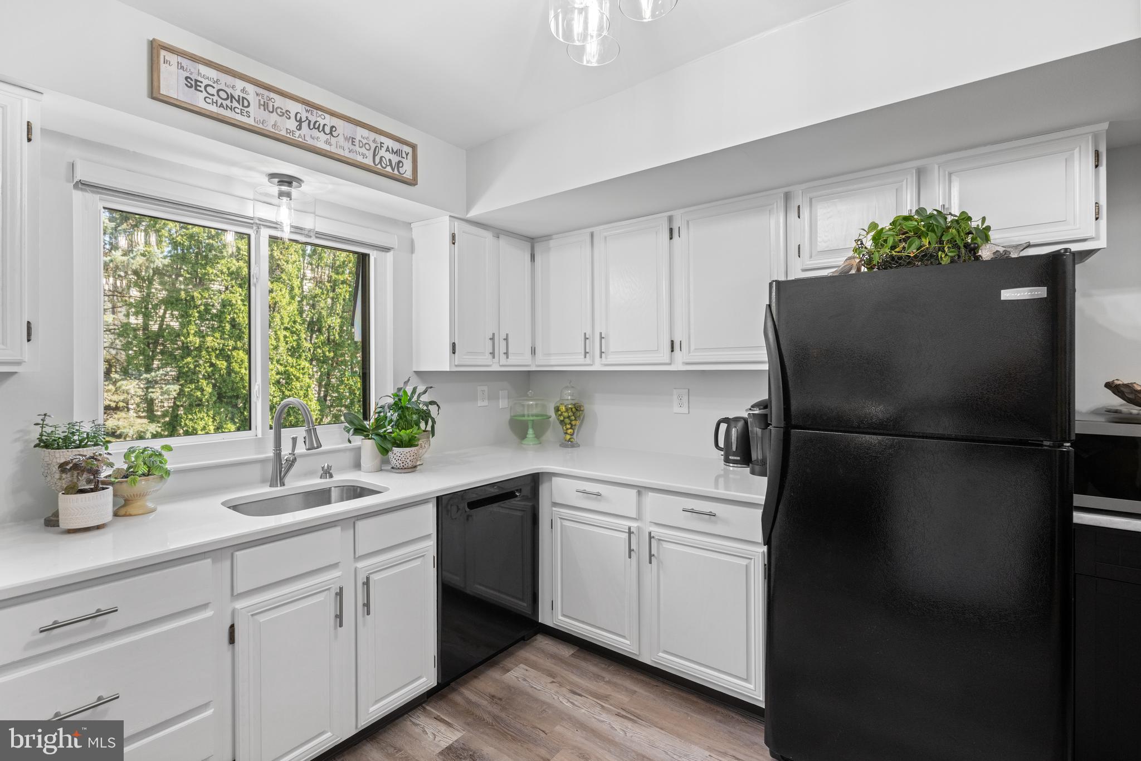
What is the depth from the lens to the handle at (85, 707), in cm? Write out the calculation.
Opposite edges: (50, 719), (119, 694)
True size across the view ≈ 17.0 cm
Size in pixels = √((119 − 50)² + (719 − 694)²) = 73 px
Focal length ≈ 510 px
Depth = focal length × true size ÷ size in pixels = 510 × 17.0 ÷ 73 = 118.8 cm
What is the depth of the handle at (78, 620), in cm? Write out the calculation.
Opposite edges: (38, 630), (118, 607)
True size across the view ≈ 19.5 cm
Size in pixels = √((118 − 38)² + (630 − 607)²) = 83 px
Depth = focal length × true size ÷ size in pixels = 510 × 19.5 ÷ 83 = 119.8 cm
